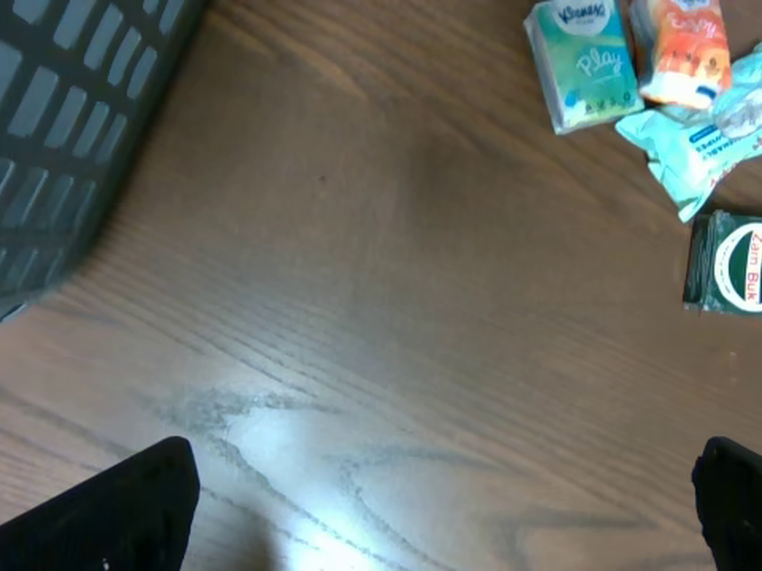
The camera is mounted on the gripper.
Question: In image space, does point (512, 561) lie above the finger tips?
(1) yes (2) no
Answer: (2)

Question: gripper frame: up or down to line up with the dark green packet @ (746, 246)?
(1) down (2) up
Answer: (1)

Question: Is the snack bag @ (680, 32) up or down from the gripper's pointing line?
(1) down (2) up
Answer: (2)

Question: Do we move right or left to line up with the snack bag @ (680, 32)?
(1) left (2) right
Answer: (2)

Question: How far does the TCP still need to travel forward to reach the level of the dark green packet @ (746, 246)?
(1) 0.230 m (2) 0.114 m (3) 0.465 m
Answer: (1)

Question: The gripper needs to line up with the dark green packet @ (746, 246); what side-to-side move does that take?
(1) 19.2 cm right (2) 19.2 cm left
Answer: (1)

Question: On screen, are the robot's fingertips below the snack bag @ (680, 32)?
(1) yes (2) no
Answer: (1)

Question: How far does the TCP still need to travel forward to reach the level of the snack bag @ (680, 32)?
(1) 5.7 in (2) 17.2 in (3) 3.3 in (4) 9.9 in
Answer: (4)

